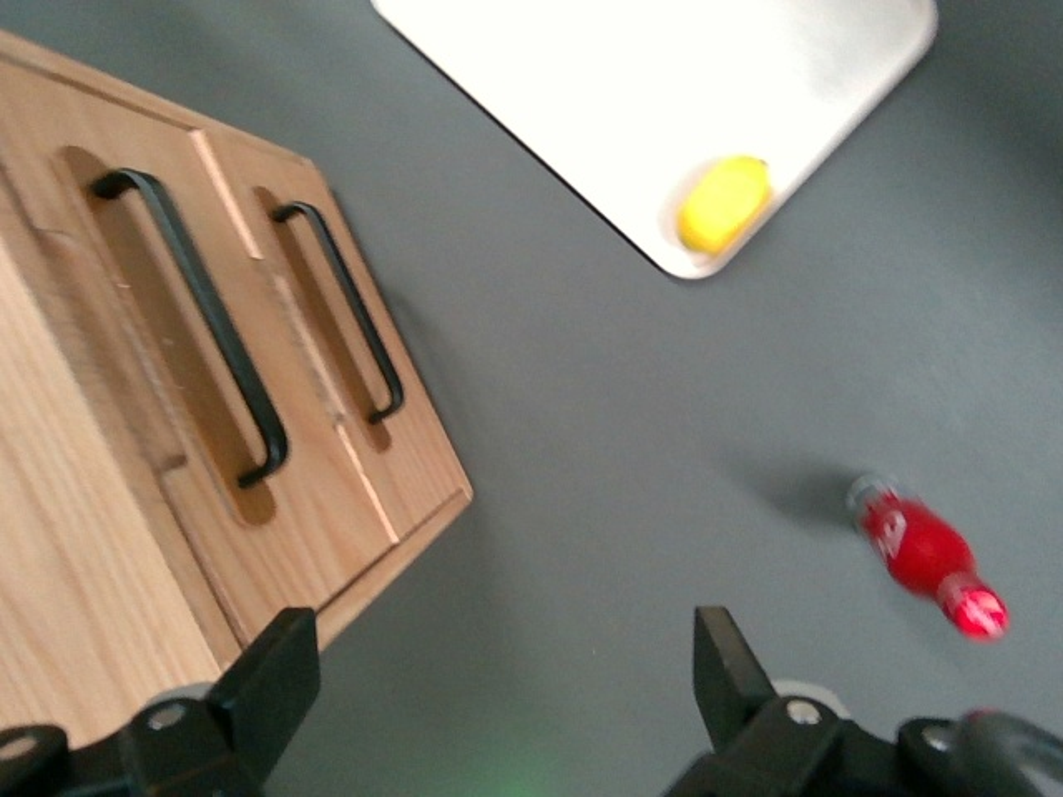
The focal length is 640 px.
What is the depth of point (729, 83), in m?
0.497
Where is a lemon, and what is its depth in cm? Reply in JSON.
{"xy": [733, 191], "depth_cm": 46.8}
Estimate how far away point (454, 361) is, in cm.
58.4
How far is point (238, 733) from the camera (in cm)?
10.6
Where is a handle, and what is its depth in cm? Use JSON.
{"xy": [117, 181], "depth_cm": 31.0}
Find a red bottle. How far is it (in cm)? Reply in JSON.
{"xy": [924, 552], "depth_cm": 41.0}
